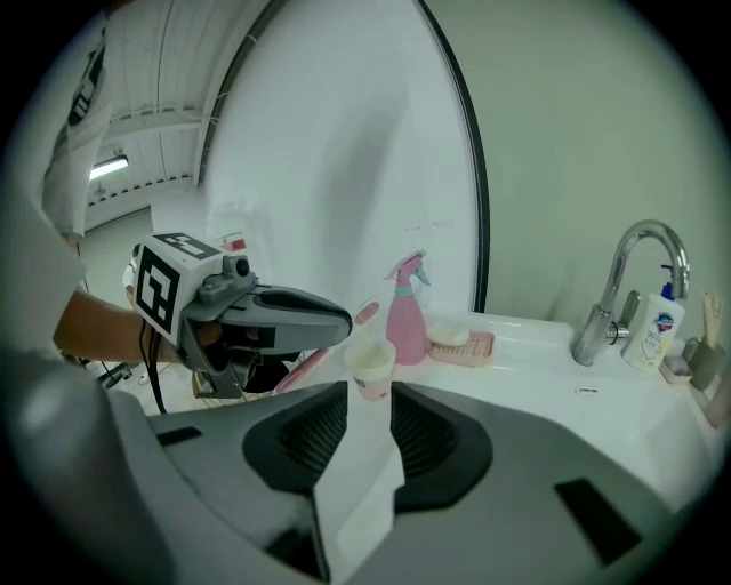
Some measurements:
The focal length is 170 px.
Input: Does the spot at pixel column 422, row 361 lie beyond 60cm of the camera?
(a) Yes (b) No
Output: (b)
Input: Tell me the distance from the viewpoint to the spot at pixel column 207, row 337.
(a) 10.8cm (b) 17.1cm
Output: (a)
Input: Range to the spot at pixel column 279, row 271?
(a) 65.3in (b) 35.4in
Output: (b)
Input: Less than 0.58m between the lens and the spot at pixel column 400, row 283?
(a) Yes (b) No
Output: (a)
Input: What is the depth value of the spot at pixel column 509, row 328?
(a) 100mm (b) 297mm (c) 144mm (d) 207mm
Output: (b)
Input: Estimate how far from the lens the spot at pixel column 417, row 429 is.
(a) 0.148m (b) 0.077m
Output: (b)
